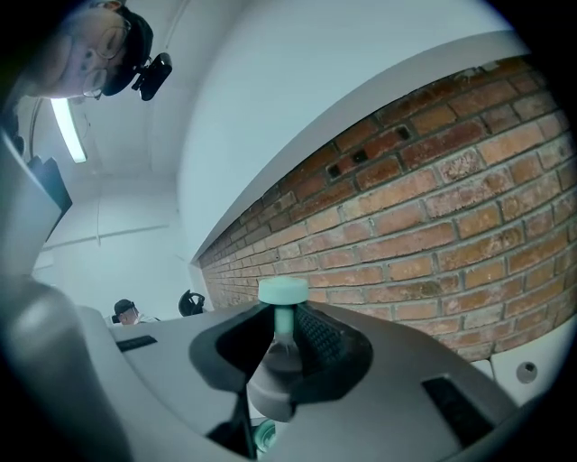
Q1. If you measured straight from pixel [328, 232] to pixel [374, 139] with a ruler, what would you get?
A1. about 269 millimeters

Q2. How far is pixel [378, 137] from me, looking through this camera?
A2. about 241 millimeters

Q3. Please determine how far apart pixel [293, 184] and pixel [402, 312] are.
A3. about 489 millimeters

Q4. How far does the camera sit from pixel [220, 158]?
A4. about 503 millimeters

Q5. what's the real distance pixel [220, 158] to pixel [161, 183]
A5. about 2524 millimeters

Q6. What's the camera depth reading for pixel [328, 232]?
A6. about 381 millimeters

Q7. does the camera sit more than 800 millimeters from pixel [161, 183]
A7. yes

